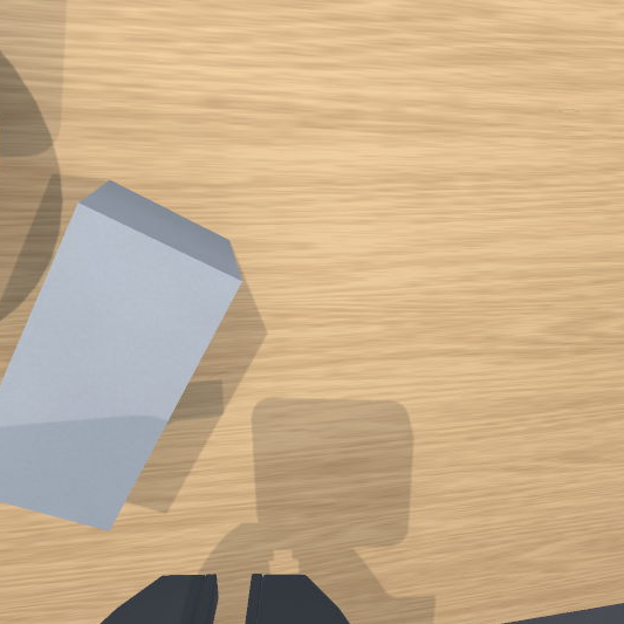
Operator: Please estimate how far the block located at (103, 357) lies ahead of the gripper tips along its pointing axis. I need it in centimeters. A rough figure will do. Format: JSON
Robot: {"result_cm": 3}
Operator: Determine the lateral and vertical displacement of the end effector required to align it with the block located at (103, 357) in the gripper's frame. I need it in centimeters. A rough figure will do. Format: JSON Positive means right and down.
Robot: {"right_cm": -3, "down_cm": -3}
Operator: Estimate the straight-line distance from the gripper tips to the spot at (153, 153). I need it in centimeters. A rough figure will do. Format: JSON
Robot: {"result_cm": 10}
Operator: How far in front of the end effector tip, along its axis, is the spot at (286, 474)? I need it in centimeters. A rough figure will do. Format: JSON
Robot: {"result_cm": 8}
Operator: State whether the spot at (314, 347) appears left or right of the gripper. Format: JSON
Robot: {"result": "right"}
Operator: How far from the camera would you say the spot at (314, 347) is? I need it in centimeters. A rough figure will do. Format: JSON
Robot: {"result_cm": 16}
